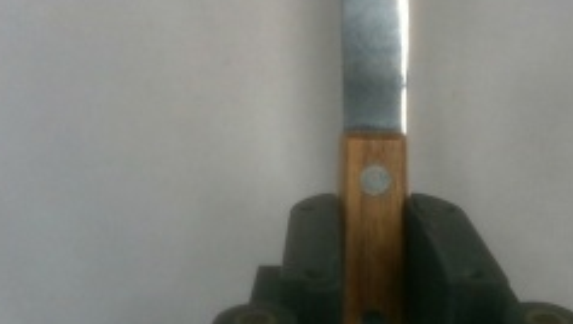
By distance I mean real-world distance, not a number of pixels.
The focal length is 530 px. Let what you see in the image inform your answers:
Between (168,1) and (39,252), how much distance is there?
0.072m

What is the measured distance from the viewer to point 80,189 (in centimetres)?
13.6

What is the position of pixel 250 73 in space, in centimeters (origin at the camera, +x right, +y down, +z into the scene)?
(-0.9, -2.2, 13.8)

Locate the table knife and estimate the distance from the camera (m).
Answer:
(373, 93), 0.096 m

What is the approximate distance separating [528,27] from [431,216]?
7.7cm

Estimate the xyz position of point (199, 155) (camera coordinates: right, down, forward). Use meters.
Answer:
(-0.022, -0.001, 0.136)

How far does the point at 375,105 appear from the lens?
9.5cm

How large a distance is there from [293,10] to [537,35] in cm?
6.4

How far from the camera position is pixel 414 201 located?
0.090m

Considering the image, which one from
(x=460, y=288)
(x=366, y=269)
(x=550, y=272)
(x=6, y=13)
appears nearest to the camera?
(x=460, y=288)

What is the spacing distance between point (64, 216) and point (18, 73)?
39mm

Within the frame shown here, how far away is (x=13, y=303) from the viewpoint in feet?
0.435

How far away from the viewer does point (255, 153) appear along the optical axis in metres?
0.135

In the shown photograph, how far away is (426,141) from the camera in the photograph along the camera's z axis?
132 millimetres

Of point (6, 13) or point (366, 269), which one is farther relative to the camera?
point (6, 13)

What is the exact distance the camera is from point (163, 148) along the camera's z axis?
0.136 metres

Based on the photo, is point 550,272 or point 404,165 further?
point 550,272

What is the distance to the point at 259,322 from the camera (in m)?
0.066
